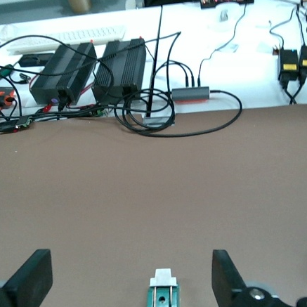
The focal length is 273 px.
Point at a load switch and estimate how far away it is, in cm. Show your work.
Pixel: (162, 303)
Edge pixels: (147, 299), (179, 299)
Span in the image = 179 - 147 = 32 px
Real span ≈ 4.3 cm
Distance = focal length * real span / span in the image = 273 * 4.3 / 32 = 36.7 cm
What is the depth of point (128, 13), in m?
1.112
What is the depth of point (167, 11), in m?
1.070
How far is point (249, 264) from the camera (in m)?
0.419
